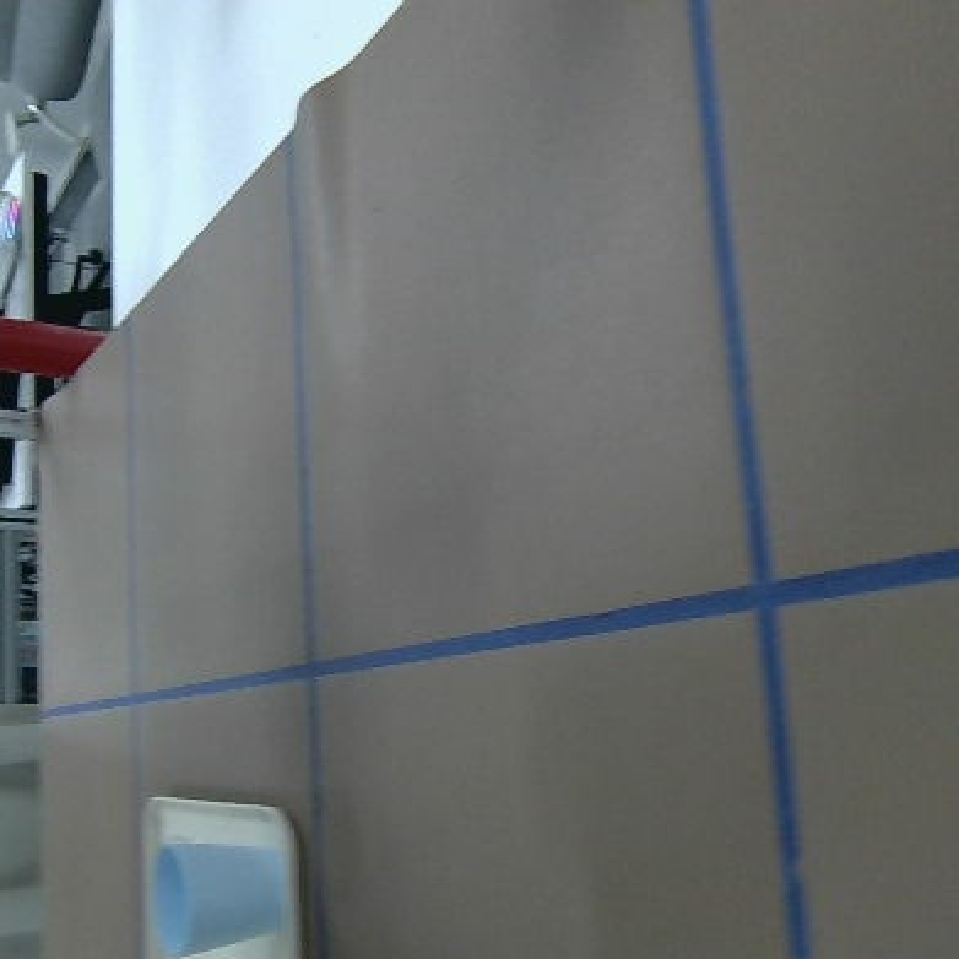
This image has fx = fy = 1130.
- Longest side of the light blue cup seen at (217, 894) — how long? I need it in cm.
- 9.4 cm end to end.
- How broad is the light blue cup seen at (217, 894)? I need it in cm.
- Around 6.6 cm, I'd say.
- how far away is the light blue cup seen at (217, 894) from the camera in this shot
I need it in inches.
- 29.7 in, roughly.
